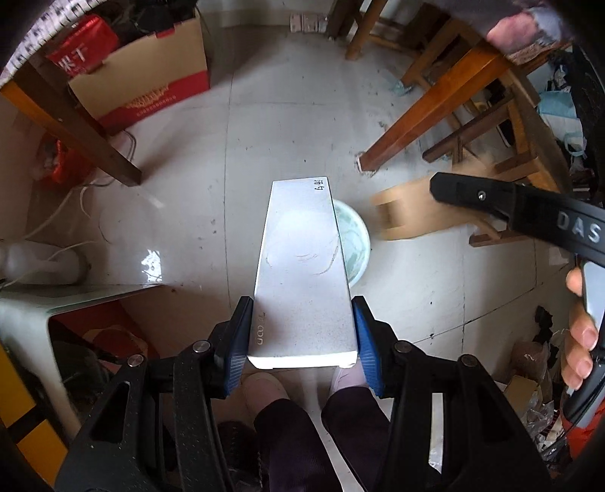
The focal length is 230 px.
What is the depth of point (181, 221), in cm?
52.6
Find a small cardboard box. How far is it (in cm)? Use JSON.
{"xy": [158, 70], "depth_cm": 38.1}
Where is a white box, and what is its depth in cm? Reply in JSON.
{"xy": [303, 325], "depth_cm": 9.9}
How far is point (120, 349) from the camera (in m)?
0.312
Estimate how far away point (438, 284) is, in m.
0.649
